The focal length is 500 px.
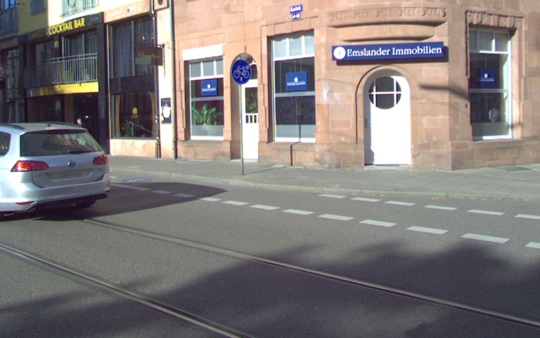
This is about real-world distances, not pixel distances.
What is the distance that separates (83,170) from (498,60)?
43.5 feet

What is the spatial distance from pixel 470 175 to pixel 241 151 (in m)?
6.49

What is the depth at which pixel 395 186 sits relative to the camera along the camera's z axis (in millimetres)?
10160

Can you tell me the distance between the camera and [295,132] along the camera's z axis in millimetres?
13607

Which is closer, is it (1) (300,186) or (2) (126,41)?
(1) (300,186)

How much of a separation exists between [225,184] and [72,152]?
529 cm

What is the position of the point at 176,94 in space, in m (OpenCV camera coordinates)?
(-3.06, -2.38, 16.22)

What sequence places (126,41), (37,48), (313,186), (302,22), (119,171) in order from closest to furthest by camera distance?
(119,171)
(313,186)
(302,22)
(126,41)
(37,48)

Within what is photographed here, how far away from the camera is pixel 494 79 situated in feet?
43.6

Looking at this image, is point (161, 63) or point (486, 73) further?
point (161, 63)

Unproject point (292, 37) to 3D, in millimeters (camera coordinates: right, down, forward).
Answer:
(622, -3466, 13410)

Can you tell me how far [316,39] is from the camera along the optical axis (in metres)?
12.6

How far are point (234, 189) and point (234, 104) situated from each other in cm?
486

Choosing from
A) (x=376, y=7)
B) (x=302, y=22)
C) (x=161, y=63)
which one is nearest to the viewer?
(x=376, y=7)

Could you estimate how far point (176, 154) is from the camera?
53.8ft

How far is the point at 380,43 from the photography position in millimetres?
12002

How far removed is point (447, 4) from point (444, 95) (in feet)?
7.00

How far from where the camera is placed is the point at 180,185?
11.2 metres

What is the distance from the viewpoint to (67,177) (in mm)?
6231

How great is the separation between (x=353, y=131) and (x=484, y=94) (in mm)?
5758

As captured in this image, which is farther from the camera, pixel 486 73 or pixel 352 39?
pixel 486 73

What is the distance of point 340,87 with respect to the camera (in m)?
12.4

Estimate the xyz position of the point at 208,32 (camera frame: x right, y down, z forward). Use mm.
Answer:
(-1868, -4061, 14995)
